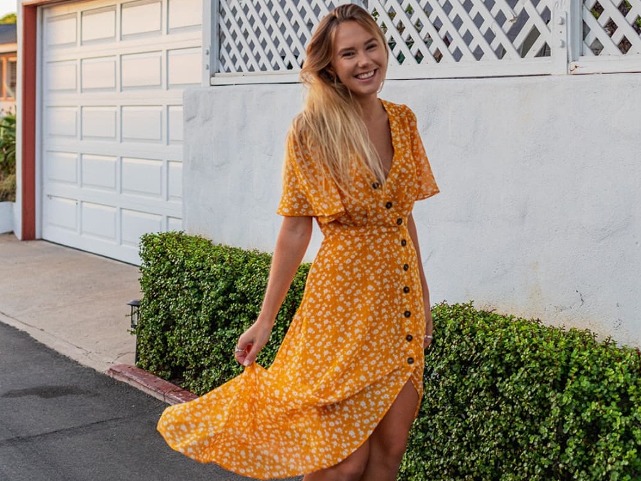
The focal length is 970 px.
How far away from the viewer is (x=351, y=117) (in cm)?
325

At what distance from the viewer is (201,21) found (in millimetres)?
8684

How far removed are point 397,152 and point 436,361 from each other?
125cm

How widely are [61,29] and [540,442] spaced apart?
917cm

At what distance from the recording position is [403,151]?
11.0ft

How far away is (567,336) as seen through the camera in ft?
13.3

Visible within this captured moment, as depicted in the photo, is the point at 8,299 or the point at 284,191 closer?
the point at 284,191

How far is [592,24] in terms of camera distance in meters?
4.48

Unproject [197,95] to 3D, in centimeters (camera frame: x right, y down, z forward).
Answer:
(-88, -104, 701)

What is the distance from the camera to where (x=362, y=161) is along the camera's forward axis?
3.20 meters

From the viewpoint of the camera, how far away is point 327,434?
3244mm

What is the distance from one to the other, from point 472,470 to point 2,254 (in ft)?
26.9

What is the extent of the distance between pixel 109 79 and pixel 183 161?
3684mm

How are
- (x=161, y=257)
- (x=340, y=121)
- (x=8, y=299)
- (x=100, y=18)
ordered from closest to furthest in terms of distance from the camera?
1. (x=340, y=121)
2. (x=161, y=257)
3. (x=8, y=299)
4. (x=100, y=18)

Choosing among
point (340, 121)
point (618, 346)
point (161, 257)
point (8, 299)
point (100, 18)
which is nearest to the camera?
point (340, 121)

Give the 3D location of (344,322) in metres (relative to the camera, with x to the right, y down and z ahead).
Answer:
(0.08, 0.28, 3.28)

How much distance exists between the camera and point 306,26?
20.5ft

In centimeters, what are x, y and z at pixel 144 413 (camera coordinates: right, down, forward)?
(-103, 102, 569)

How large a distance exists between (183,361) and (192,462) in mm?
1211

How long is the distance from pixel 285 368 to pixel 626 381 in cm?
125

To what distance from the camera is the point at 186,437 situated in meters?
3.30

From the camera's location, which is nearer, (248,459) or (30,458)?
(248,459)

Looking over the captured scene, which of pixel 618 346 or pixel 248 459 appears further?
pixel 618 346
